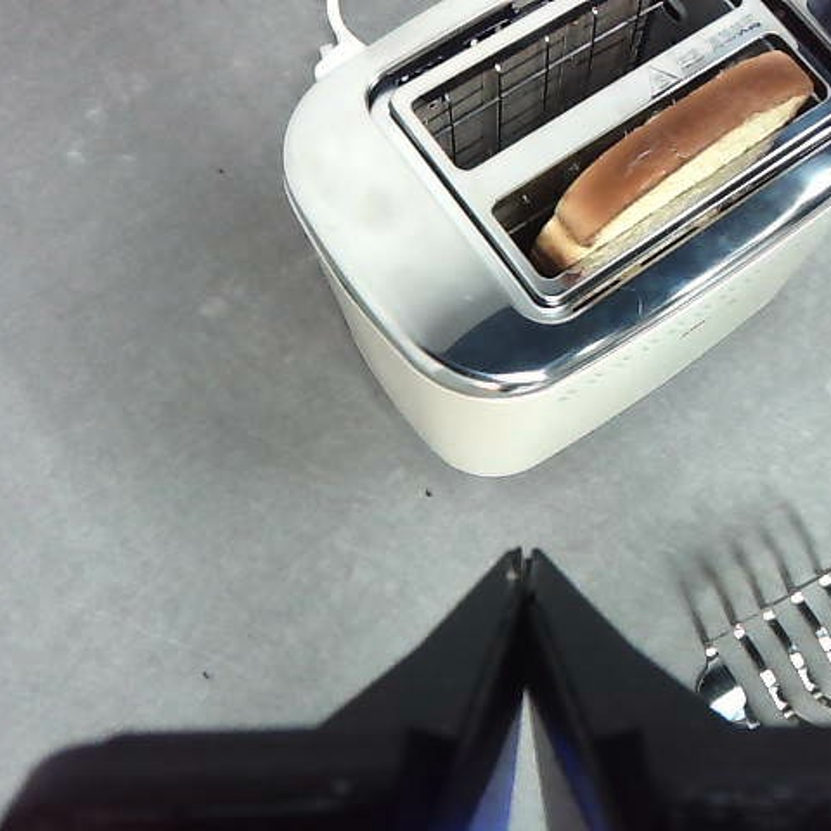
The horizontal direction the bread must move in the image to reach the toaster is left.
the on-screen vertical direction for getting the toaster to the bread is up
